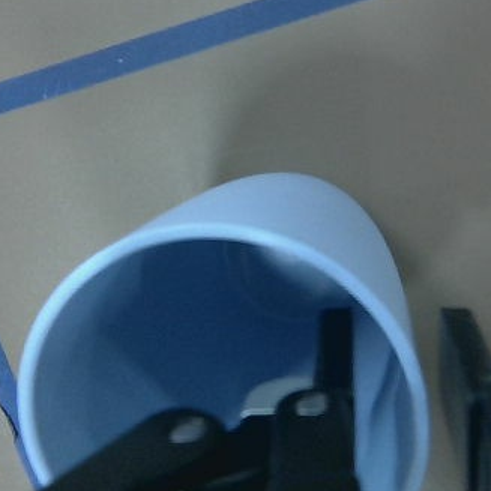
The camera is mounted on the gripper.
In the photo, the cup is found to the left of the gripper.
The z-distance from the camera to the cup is 213 millimetres.
